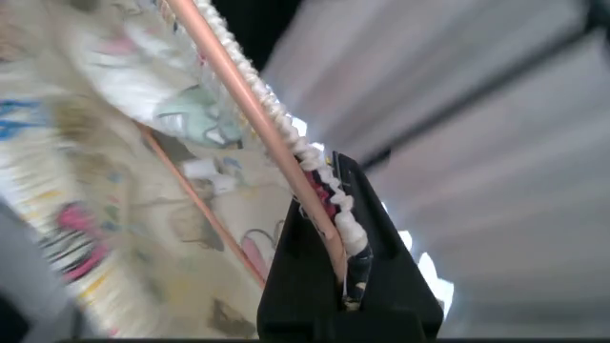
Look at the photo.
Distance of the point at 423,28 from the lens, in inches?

I'd say 38.4 in.

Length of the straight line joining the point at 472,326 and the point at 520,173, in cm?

My estimate is 70.4 cm.

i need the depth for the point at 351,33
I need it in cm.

111.7 cm, roughly.

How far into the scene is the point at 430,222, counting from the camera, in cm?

I'd estimate 143.3 cm.

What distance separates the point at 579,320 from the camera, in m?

Approximately 1.088 m.

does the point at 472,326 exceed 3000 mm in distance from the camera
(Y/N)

N

